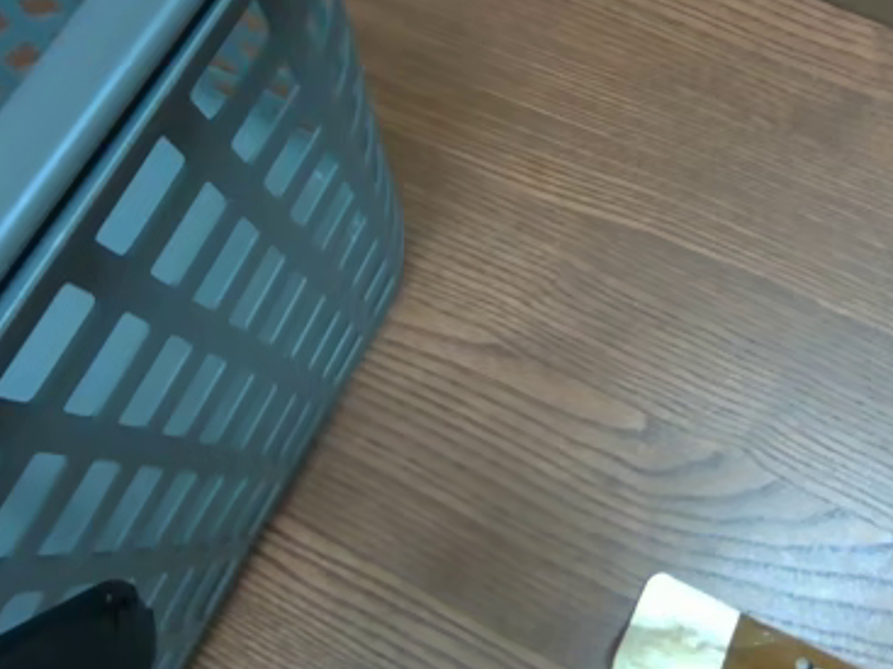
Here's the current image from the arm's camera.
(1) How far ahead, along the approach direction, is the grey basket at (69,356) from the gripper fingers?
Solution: 7.4 centimetres from the fingertips.
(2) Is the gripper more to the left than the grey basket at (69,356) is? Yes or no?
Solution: No.
